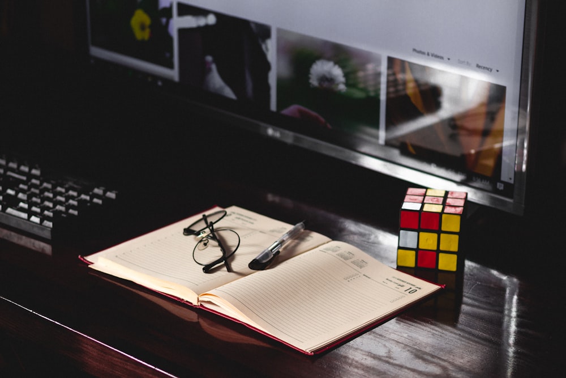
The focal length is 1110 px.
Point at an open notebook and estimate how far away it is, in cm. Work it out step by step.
Position in the image: (279, 291)
Edges: (81, 257), (438, 288)
Size in pixels = √((438 − 81)² + (288 − 257)²) = 358 px
Physical size ≈ 31.6 cm
Distance from the camera = focal length × physical size / size in pixels = 1110 × 31.6 / 358 = 98.0 cm
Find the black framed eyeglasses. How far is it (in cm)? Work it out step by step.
Position in the image: (213, 241)
Edges: (205, 214), (228, 271)
Size in pixels = √((228 − 205)² + (271 − 214)²) = 61 px
Physical size ≈ 5.8 cm
Distance from the camera = focal length × physical size / size in pixels = 1110 × 5.8 / 61 = 105.5 cm
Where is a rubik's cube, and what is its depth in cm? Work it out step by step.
Position in the image: (431, 229)
Edges: (427, 267), (436, 189)
Size in pixels = √((436 − 427)² + (267 − 189)²) = 79 px
Physical size ≈ 7.2 cm
Distance from the camera = focal length × physical size / size in pixels = 1110 × 7.2 / 79 = 101.2 cm
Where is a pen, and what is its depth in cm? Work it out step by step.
Position in the image: (275, 248)
Edges: (250, 268), (304, 222)
Size in pixels = √((304 − 250)² + (268 − 222)²) = 71 px
Physical size ≈ 6.5 cm
Distance from the camera = focal length × physical size / size in pixels = 1110 × 6.5 / 71 = 101.6 cm
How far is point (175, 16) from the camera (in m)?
1.276
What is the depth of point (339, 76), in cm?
115.3
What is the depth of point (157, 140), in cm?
137.9
